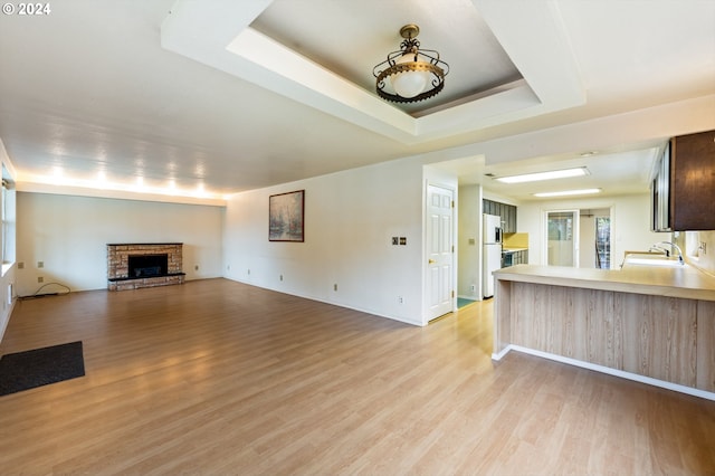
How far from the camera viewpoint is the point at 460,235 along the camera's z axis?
619cm

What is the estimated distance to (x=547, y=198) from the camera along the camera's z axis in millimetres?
7785

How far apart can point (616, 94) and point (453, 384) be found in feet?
8.69

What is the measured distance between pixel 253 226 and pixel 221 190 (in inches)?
46.4

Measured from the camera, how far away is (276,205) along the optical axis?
6848 millimetres

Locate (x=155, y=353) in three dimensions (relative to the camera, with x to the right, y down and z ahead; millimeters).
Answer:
(-2155, 1236, 3328)

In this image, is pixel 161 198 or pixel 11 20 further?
pixel 161 198

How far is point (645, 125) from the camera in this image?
2.66m

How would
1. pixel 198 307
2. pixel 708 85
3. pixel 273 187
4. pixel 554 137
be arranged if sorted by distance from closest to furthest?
pixel 708 85
pixel 554 137
pixel 198 307
pixel 273 187

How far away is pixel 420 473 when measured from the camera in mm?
1675

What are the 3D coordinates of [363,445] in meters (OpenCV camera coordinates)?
(0.04, 1.27, 1.90)

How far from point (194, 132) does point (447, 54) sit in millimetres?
2630

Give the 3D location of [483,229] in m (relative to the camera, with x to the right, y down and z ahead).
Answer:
(2.41, -0.16, 5.97)

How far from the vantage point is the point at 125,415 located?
2.21 meters

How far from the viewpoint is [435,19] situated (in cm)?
188

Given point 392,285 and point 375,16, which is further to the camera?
point 392,285

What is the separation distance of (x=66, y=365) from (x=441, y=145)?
4545mm

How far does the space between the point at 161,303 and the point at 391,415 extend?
523cm

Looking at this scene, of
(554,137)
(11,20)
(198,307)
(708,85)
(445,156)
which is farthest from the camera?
(198,307)

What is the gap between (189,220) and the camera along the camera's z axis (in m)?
8.48

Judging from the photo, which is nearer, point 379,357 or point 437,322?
point 379,357

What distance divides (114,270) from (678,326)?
9.44m

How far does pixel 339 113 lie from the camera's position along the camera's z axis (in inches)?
104
